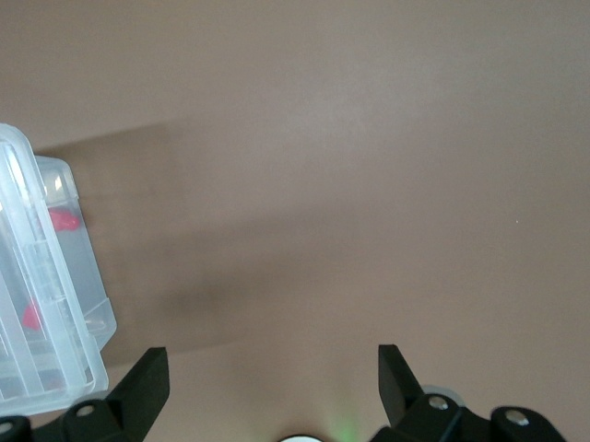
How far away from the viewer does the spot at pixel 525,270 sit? 25.6 in.
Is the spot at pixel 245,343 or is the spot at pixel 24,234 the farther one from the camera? The spot at pixel 245,343.
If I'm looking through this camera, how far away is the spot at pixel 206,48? 23.0 in.
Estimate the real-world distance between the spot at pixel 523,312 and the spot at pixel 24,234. 32.4 in.
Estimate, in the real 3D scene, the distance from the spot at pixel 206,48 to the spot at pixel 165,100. 4.4 in.
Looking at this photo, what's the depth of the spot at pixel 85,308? 23.9 in.
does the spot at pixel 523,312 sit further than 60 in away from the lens No.
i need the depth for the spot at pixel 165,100 23.7 in.
